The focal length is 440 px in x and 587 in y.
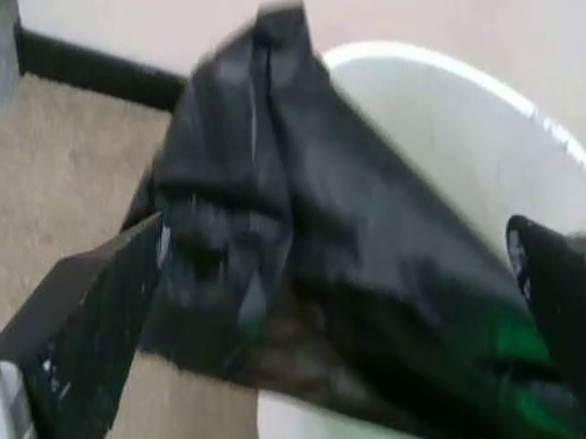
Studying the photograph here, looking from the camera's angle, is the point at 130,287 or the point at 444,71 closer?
the point at 130,287

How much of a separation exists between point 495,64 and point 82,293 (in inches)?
25.23

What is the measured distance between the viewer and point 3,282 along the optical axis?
0.469m

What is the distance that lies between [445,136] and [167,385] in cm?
32.4

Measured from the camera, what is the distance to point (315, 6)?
59.4 centimetres

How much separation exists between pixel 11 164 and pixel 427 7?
1.830ft

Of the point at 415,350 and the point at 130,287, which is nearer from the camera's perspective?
the point at 130,287

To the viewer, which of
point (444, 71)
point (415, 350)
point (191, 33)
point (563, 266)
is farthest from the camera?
point (191, 33)

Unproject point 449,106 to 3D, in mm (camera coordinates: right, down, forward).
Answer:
(136, -73, 379)

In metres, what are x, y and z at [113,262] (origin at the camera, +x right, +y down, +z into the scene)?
(-0.040, 0.007, 0.098)

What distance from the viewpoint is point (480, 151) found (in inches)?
15.03

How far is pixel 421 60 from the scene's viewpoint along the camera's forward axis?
14.34 inches

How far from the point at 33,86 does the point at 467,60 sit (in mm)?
628

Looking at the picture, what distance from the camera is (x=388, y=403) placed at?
21.8cm

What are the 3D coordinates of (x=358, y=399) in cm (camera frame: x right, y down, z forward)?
(3.3, 6.8, 21.9)

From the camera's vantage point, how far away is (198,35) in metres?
0.628

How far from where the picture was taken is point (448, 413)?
0.681 ft

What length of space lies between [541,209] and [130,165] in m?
0.496

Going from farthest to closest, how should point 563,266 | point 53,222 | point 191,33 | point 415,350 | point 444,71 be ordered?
point 191,33
point 53,222
point 444,71
point 415,350
point 563,266

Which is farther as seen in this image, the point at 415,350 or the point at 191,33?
the point at 191,33

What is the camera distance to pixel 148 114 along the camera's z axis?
0.675 m

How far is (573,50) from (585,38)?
0.057 feet

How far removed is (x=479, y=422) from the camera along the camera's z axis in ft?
0.670
